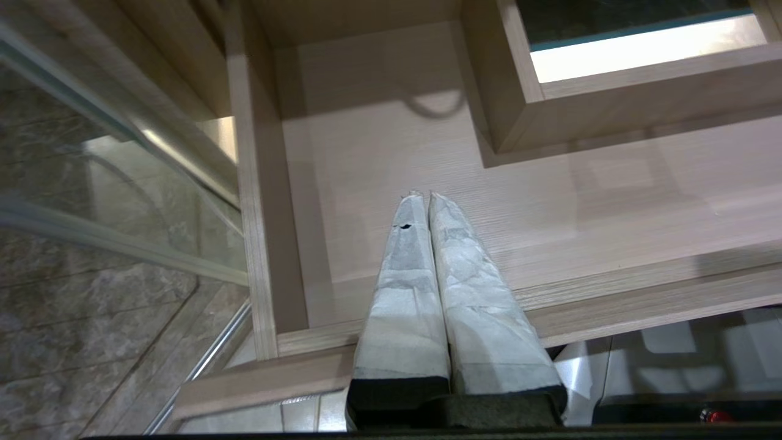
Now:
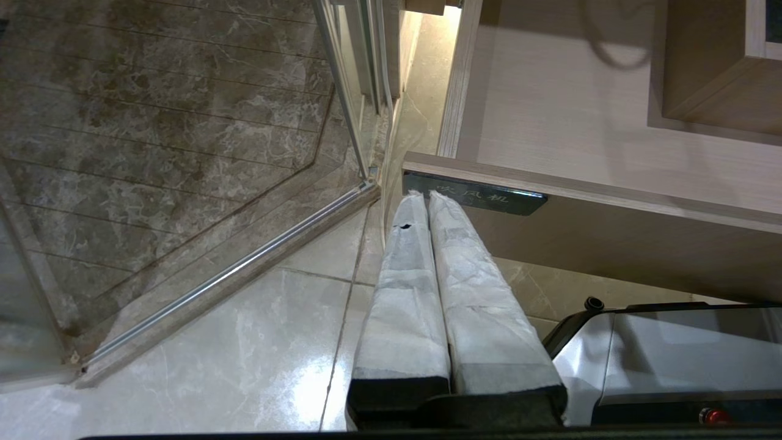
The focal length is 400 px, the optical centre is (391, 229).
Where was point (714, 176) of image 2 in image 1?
[562, 196]
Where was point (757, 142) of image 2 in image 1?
[588, 147]
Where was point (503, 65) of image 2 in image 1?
[327, 154]
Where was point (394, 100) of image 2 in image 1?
hidden
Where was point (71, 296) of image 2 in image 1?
out of view
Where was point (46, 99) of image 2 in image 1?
out of view
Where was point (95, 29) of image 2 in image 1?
out of view
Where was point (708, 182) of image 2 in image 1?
[559, 203]
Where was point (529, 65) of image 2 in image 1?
[353, 145]
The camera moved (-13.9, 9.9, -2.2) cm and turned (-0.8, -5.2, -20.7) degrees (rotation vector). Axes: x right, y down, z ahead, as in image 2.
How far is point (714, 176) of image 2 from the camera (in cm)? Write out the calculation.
Match in image 1: (562, 196)
Lens distortion: small
Without the rotation = (562, 196) rotated by (0.8, 5.2, 20.7) degrees = (608, 261)
Disparity in x = 608 - 714 = -106 px
Pixels from centre = 608 - 391 = 217 px
Depth = (focal length * move right - pixels from centre * move ahead) / disparity = (400 * (-13.9) - 217 * (-2.2)) / (-106) = (-5560 - (-477.4)) / (-106) = -5082.6 / (-106) = 47.9 cm
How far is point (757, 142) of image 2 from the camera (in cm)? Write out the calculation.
Match in image 1: (588, 147)
Lens distortion: small
Without the rotation = (588, 147) rotated by (0.8, 5.2, 20.7) degrees = (654, 223)
Disparity in x = 654 - 757 = -103 px
Pixels from centre = 654 - 391 = 263 px
Depth = (focal length * move right - pixels from centre * move ahead) / disparity = (400 * (-13.9) - 263 * (-2.2)) / (-103) = (-5560 - (-578.6)) / (-103) = -4981.4 / (-103) = 48.4 cm
